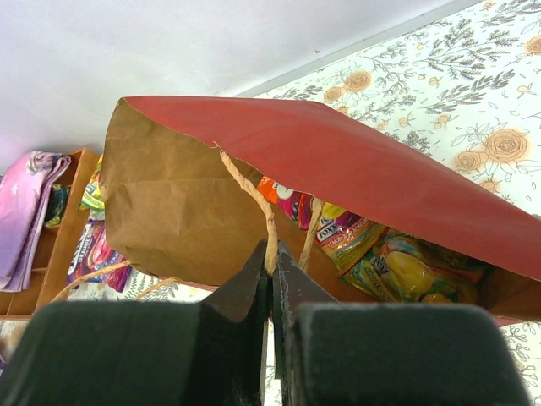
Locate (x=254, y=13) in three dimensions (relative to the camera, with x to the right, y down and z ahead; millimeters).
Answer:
(-29, -286, 484)

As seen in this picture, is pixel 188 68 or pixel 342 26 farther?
pixel 188 68

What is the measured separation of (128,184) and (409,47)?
43.5 centimetres

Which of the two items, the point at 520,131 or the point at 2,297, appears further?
the point at 2,297

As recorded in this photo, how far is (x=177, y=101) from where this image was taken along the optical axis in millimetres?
245

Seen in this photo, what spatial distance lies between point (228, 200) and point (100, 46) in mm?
427

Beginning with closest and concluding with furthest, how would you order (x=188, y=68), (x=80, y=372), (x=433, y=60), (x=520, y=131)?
(x=80, y=372)
(x=520, y=131)
(x=433, y=60)
(x=188, y=68)

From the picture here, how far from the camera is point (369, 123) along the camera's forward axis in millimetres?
463

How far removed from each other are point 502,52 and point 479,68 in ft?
0.101

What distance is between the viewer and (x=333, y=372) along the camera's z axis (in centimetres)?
3.0

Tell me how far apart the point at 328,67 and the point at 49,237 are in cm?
61.7

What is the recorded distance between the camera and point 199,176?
0.859 ft

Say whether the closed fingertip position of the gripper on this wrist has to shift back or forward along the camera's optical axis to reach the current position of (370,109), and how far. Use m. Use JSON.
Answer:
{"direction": "forward", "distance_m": 0.322}

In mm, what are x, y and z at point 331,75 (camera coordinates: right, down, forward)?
(93, -209, 526)

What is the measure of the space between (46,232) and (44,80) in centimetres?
28.5

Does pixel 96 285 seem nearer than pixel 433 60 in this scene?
No

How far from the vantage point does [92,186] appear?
2.133ft

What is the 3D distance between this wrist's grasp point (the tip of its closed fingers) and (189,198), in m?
0.134

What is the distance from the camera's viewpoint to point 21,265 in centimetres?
60.6

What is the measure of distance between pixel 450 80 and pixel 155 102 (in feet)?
1.253

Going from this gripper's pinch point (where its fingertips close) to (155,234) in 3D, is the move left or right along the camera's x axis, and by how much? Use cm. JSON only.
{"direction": "left", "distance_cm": 9.7}

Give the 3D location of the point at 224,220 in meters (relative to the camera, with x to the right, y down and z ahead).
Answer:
(-0.038, 0.010, 0.254)

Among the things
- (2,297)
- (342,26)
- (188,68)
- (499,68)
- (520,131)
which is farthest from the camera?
(2,297)

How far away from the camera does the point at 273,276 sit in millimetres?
104

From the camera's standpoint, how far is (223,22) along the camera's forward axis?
1.616 ft

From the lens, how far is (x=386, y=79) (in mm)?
478

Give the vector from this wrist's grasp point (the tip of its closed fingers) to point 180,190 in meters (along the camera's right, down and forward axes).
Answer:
(-0.074, -0.032, 0.117)
